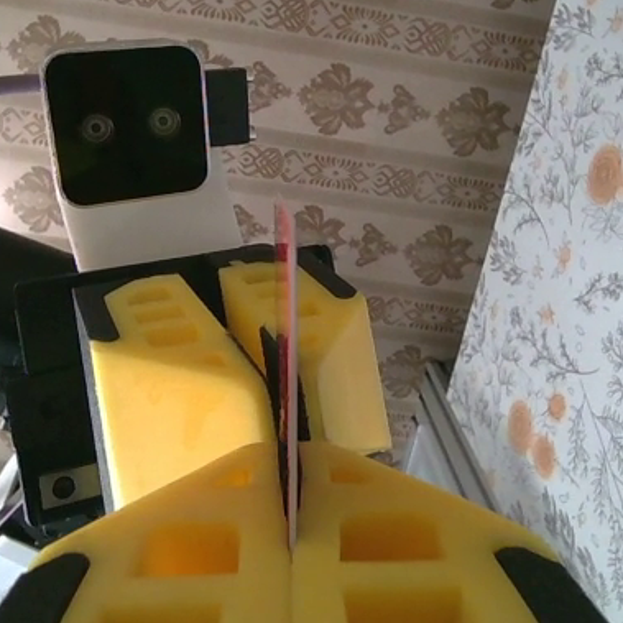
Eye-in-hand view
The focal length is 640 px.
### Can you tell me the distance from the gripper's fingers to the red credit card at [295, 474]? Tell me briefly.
The distance from the fingertips to the red credit card at [295, 474] is 2.0 centimeters.

